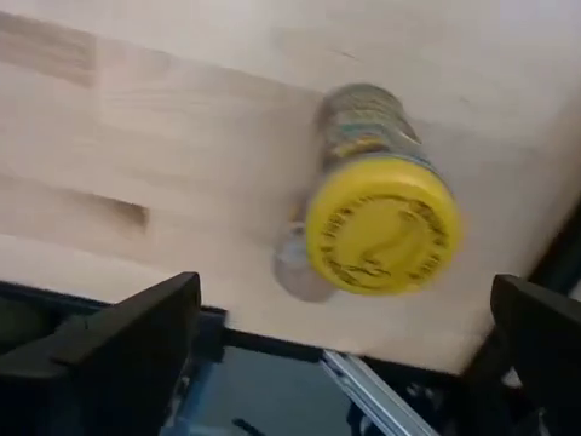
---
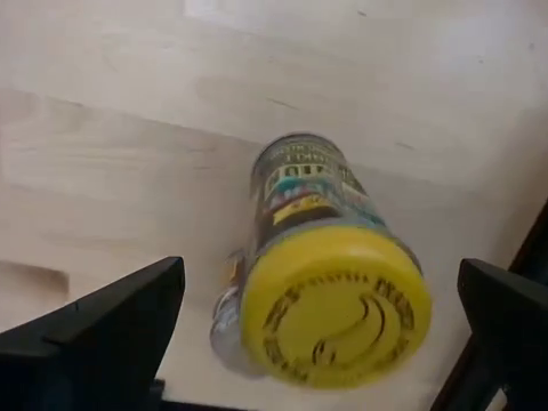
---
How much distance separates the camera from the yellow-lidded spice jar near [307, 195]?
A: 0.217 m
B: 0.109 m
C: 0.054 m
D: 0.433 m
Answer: B: 0.109 m
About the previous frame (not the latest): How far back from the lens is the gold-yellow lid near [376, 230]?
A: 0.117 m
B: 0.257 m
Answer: A: 0.117 m
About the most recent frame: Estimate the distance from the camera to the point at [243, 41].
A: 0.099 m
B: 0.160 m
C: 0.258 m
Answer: B: 0.160 m
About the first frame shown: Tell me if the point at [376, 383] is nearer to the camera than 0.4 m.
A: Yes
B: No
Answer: A: Yes
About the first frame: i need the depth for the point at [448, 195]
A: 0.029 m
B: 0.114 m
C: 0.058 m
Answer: B: 0.114 m
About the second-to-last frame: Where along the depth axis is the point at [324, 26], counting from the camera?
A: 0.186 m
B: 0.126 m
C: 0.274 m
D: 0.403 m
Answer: A: 0.186 m
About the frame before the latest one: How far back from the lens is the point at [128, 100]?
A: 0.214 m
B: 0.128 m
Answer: A: 0.214 m
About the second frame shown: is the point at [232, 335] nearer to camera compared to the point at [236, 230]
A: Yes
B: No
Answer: A: Yes
